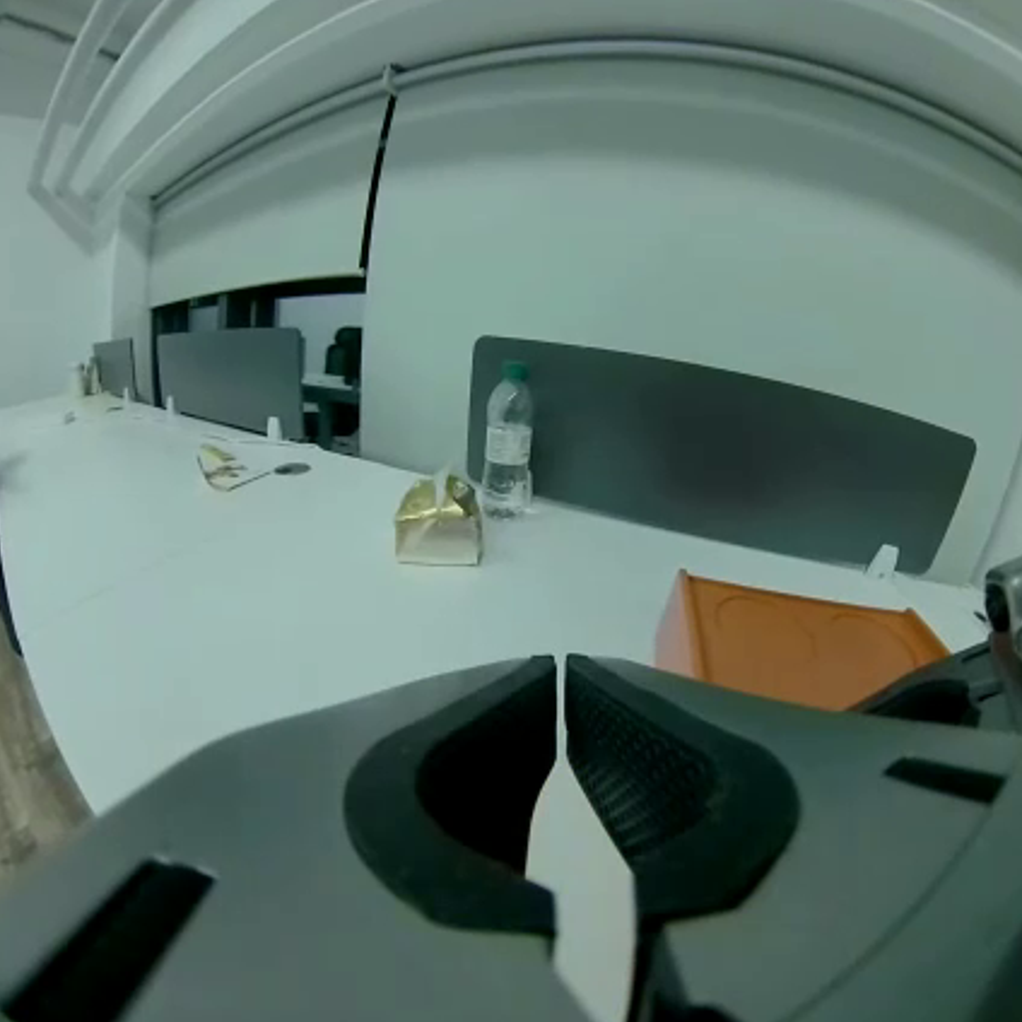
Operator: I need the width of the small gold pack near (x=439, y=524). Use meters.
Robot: Maybe 0.091 m.
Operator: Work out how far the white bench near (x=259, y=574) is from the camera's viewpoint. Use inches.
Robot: I'd say 12.3 in.
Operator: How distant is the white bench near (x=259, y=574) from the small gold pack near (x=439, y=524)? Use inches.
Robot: Approximately 8.1 in.
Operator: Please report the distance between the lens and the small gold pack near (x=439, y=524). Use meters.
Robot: Somewhere near 0.380 m.
